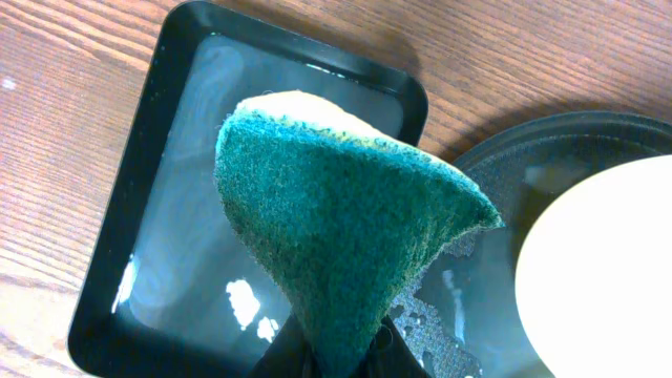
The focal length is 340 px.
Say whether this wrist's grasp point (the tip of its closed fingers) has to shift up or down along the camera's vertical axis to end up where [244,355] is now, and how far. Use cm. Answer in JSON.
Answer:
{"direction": "down", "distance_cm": 10.2}

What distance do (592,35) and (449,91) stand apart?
0.13 m

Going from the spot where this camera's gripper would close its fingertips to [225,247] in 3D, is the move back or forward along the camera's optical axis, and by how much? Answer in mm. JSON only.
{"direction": "forward", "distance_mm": 176}

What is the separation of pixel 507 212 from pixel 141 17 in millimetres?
328

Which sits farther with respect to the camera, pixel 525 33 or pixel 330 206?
pixel 525 33

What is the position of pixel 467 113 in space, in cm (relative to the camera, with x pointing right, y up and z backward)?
(10.4, 6.1, -27.4)

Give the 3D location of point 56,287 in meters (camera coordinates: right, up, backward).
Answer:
(-0.226, -0.078, -0.270)

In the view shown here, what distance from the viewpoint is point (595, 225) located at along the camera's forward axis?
27.4cm

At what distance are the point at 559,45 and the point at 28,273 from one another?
463 millimetres

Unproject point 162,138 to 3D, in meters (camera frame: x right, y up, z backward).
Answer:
(-0.134, 0.039, -0.258)

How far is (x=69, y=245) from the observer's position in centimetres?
26.9

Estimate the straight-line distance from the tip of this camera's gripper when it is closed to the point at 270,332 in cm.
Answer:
20.7

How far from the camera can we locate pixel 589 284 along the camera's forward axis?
10.81 inches

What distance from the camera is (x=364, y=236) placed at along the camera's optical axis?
0.06 meters

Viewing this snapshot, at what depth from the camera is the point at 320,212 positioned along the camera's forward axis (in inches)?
2.47

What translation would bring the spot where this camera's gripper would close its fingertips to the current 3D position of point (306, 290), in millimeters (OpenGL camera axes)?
(-5, 14, 28)

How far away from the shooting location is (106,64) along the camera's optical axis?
0.26m

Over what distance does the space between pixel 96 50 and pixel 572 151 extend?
0.39 meters

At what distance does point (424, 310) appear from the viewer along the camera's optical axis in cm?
28.0

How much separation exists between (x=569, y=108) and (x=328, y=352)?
30.0 cm

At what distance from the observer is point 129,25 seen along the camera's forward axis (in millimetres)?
260

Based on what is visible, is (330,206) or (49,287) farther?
(49,287)

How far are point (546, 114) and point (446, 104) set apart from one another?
84 millimetres

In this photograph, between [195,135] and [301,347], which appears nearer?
[301,347]

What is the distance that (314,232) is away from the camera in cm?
6.4
